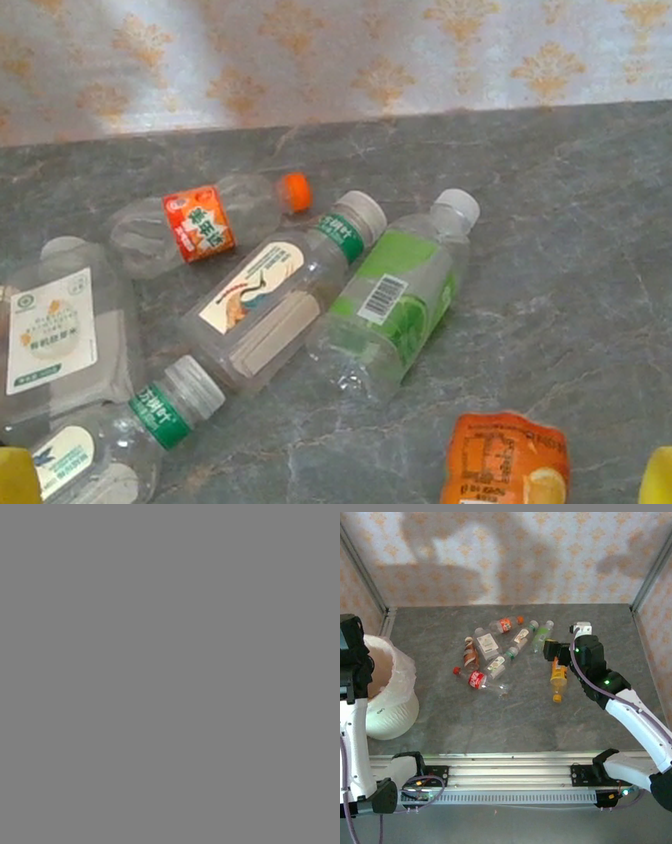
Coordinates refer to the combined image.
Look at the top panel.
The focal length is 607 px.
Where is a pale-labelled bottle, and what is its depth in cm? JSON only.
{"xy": [277, 301], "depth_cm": 38.2}
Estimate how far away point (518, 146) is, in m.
0.516
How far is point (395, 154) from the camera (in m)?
0.537
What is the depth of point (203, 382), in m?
0.371
